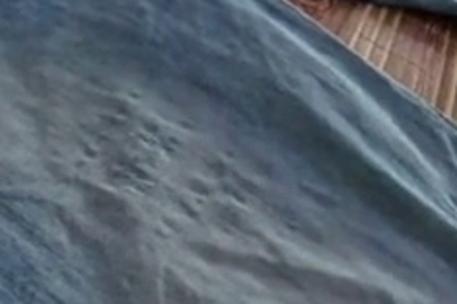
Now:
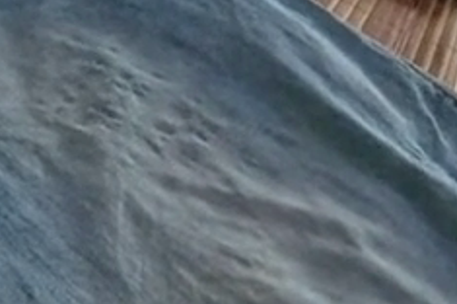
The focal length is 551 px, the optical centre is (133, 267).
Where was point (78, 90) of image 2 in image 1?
[100, 143]
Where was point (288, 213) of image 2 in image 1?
[336, 283]
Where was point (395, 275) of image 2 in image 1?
out of view
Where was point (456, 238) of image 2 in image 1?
out of view
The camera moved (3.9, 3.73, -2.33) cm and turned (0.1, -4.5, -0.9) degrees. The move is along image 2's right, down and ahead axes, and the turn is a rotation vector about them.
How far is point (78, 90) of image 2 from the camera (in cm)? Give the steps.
Same point in image 1: (100, 143)
Lens distortion: too large to triangulate
Depth ≈ 31.4 cm
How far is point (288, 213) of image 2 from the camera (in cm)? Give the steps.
Same point in image 1: (336, 283)
Lens distortion: too large to triangulate
Depth ≈ 27.2 cm
